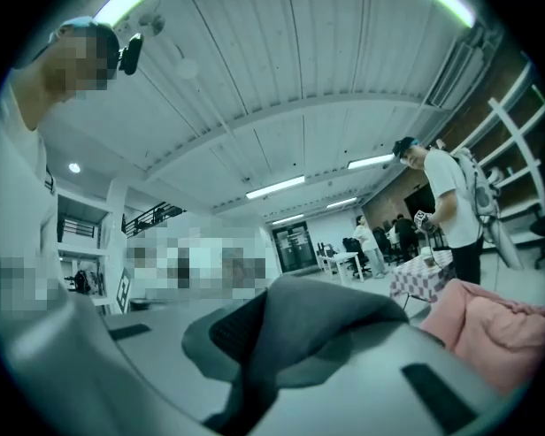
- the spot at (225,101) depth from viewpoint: 1.21 m
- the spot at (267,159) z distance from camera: 2.41 m
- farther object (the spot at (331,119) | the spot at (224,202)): the spot at (224,202)
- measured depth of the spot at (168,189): 2.27 m
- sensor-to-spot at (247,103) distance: 1.32 m
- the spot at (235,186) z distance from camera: 2.99 m
